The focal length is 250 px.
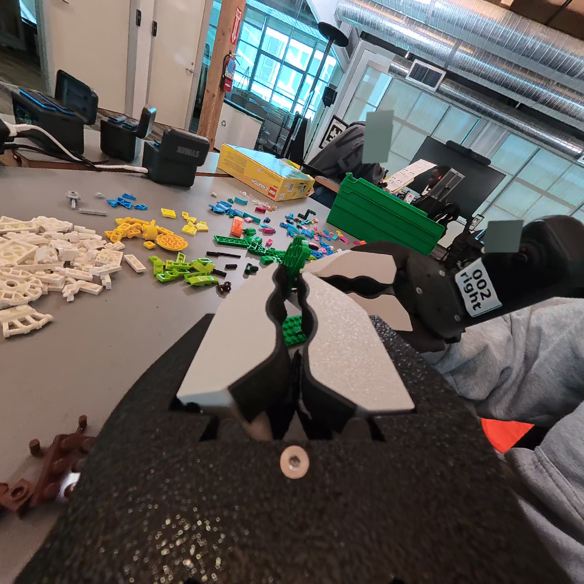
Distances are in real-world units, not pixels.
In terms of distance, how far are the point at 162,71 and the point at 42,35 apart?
1479 millimetres

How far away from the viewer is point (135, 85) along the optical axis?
133.73 inches

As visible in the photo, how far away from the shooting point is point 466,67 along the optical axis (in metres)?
3.872

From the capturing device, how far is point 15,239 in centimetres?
18.9

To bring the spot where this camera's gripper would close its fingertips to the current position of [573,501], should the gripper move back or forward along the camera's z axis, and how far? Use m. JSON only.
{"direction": "forward", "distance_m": 0.036}

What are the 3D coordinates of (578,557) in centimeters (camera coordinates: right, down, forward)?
(19.0, 17.6, 16.3)

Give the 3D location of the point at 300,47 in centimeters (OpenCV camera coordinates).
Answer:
(17.1, -482.2, 483.4)

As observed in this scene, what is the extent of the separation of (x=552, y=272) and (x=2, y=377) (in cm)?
30.3

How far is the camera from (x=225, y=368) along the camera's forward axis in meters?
0.073

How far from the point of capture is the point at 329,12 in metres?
4.072

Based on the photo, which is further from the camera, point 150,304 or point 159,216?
point 159,216

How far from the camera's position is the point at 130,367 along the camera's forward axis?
0.517 ft

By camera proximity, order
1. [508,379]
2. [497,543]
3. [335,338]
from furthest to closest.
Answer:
[508,379] > [335,338] > [497,543]

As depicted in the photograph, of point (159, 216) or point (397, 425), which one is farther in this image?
point (159, 216)

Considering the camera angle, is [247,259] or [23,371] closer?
[23,371]

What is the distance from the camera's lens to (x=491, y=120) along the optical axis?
484.0 cm

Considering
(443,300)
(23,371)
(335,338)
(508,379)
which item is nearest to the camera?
(335,338)

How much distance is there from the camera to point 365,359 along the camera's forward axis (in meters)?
0.076

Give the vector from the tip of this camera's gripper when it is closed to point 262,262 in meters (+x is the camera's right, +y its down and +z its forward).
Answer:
(-0.042, -0.032, 0.197)

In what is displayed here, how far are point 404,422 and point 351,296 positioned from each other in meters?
0.106

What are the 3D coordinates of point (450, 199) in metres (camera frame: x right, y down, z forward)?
(3.045, -1.781, 4.712)

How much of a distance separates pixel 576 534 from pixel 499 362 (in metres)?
0.141

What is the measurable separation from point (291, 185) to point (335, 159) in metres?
1.581

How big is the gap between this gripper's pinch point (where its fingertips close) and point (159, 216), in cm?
26.6

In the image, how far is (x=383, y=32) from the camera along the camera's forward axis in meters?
4.087

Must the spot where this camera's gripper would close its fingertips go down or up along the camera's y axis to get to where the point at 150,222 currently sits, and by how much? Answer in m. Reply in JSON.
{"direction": "up", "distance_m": 0.072}

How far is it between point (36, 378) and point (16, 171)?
0.909 feet
